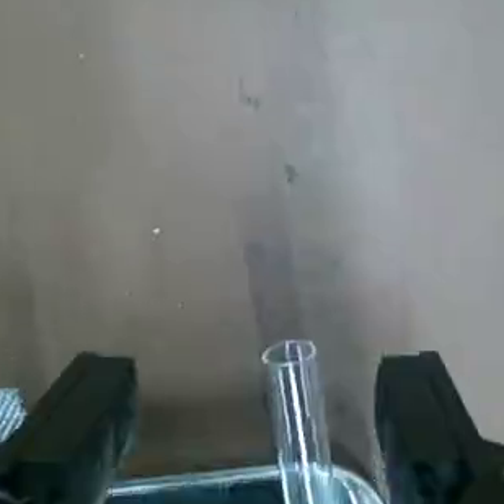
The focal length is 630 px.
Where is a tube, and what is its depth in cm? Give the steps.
Pixel: (297, 397)
Edges: (277, 454), (327, 447)
Span in pixels = √((327 − 277)² + (454 − 447)²) = 50 px
Physical span ≈ 2.0 cm
Distance = focal length × physical span / span in pixels = 630 × 2.0 / 50 = 25.2 cm
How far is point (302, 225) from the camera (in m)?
0.252
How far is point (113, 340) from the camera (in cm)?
24.9
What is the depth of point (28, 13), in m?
0.257
